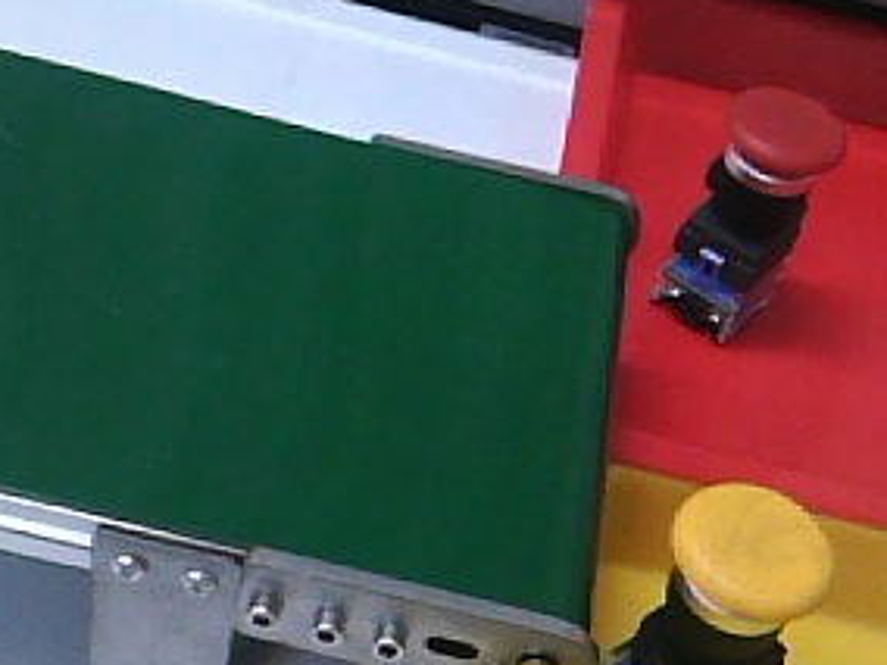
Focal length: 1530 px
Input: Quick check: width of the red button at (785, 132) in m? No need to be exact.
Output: 0.03 m
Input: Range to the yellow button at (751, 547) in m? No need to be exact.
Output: 0.35 m
